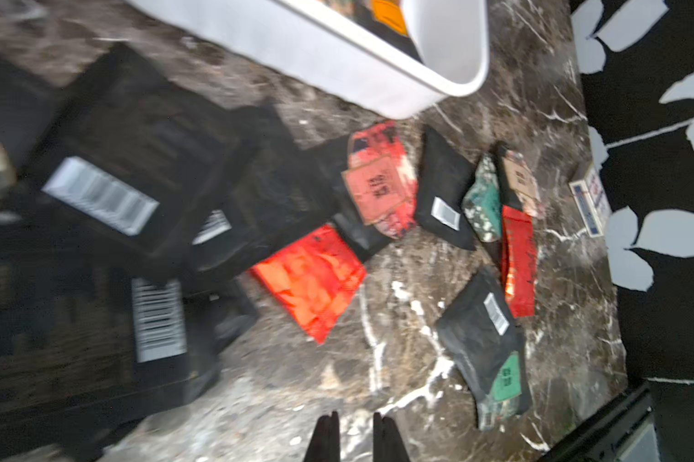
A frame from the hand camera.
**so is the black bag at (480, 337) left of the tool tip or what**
no

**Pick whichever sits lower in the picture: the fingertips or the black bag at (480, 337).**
the fingertips

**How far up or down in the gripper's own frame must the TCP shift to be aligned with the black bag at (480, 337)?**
9.2cm down

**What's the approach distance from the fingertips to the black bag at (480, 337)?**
14.7cm

